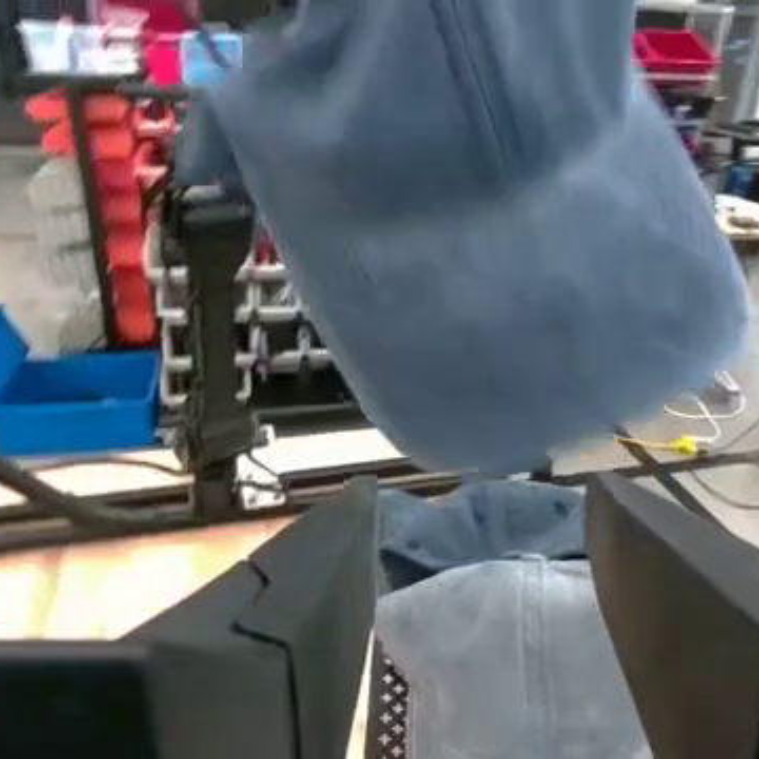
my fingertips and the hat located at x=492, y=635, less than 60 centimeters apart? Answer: yes
